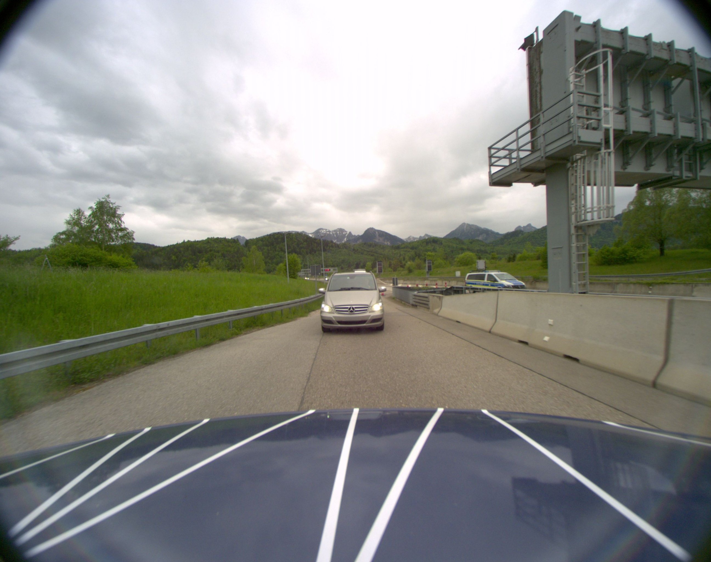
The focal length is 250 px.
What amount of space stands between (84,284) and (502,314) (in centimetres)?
1327

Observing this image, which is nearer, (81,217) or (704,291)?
(704,291)

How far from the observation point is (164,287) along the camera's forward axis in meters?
11.1

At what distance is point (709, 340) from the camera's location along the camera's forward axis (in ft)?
9.39

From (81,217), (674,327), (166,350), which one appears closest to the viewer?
(674,327)

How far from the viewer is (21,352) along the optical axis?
16.4 feet

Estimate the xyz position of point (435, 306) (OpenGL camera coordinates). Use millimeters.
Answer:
(3429, -1006, -10945)

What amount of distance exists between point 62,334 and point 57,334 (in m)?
0.16

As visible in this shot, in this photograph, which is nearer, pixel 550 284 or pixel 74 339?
pixel 74 339

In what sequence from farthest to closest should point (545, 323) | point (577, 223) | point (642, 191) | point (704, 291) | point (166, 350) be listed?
1. point (704, 291)
2. point (642, 191)
3. point (577, 223)
4. point (166, 350)
5. point (545, 323)

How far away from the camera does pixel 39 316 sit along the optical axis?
6121 millimetres

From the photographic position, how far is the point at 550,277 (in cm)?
784

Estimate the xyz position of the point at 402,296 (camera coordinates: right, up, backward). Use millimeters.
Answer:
(3247, -916, -17710)

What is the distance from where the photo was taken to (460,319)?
8515 millimetres

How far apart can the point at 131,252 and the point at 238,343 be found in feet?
129

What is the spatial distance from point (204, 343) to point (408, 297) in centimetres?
1165

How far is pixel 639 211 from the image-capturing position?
37.3 metres

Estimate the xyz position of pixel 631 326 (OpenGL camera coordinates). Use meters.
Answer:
(3.97, -0.61, -3.60)

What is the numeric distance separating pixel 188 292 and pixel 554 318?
1325 centimetres

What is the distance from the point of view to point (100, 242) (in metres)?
30.9

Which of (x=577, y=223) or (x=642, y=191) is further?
(x=642, y=191)

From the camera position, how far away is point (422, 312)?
1270 centimetres

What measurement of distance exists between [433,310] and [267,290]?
11.4 metres
